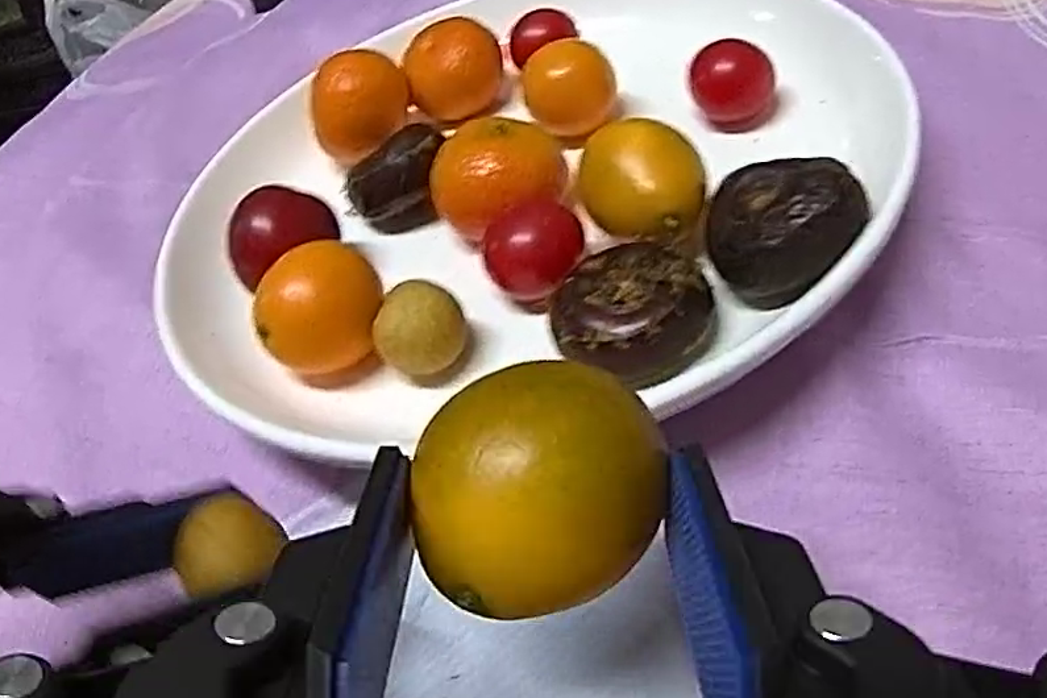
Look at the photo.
In this shot, the vertical image direction of the small tan fruit @ (422, 333) with respect to the white plate @ (846, 95) is down.
direction to move the white plate @ (846, 95) to reach the small tan fruit @ (422, 333), left or right: left
